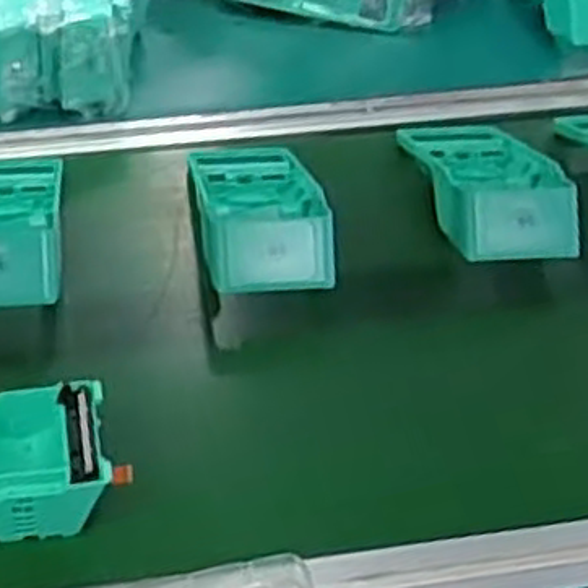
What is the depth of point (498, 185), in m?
0.737
